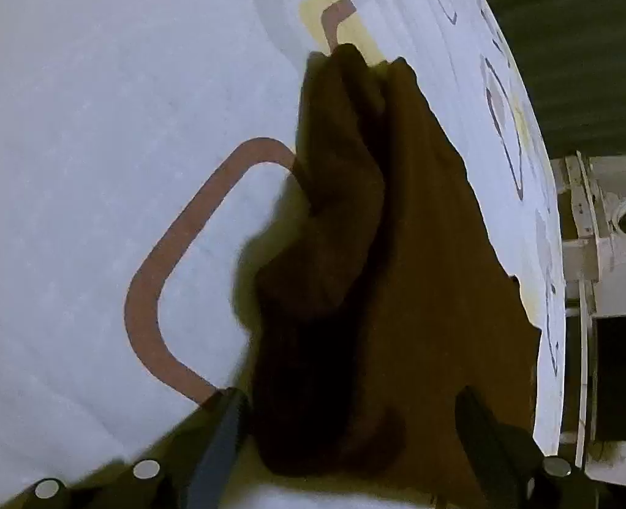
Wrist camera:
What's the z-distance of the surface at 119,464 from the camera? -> 0.075 meters
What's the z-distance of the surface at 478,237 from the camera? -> 0.282 meters
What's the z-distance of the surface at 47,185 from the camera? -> 0.074 meters
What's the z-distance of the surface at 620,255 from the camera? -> 2.074 meters
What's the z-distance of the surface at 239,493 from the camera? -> 0.100 meters
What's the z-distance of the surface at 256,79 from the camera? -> 0.138 meters
